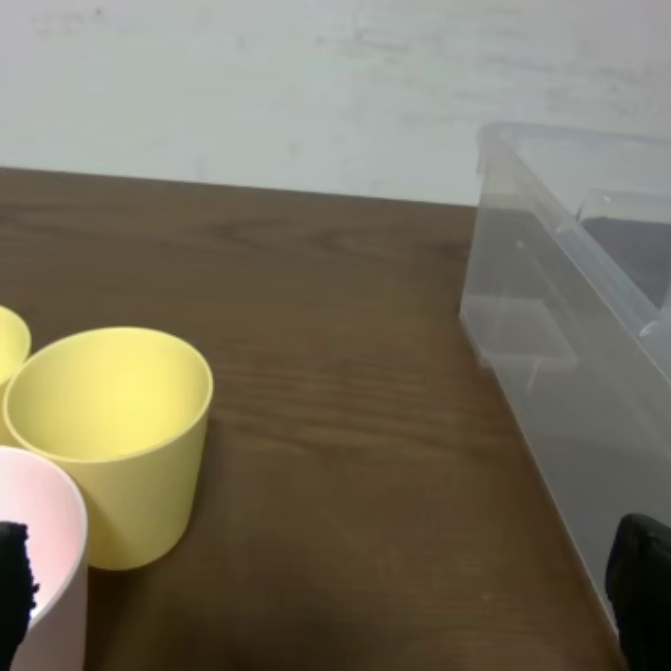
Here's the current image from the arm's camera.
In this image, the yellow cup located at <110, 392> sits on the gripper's left.
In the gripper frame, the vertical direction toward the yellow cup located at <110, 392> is down.
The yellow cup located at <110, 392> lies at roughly 27.4 cm from the camera.
